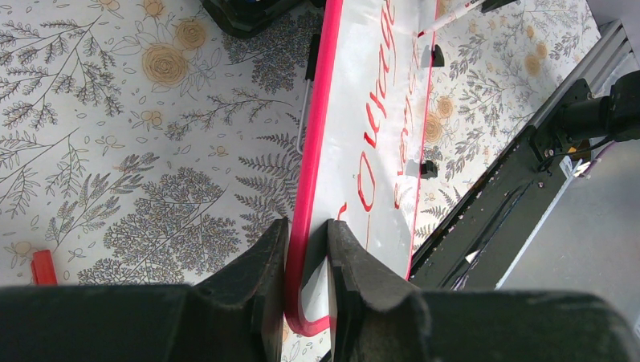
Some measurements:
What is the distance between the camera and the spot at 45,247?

Estimated at 27 centimeters.

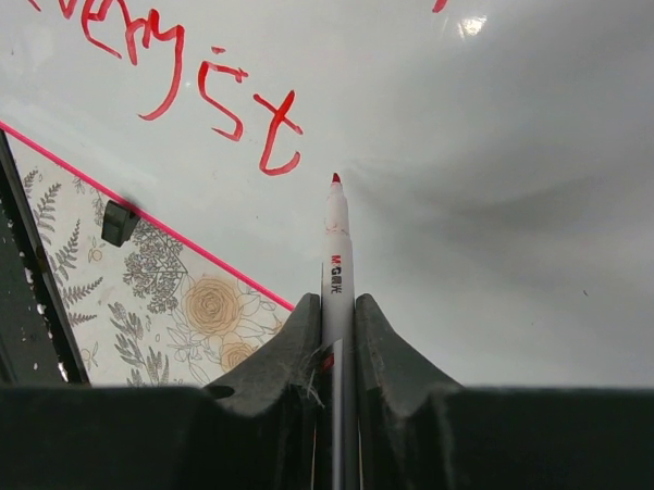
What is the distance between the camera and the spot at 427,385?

Estimated at 8 centimeters.

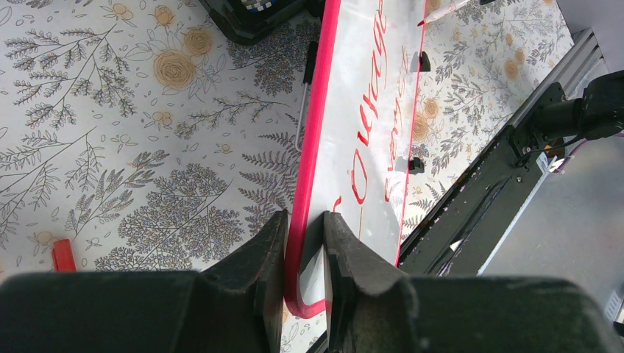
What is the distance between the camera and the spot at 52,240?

Estimated at 27 centimeters.

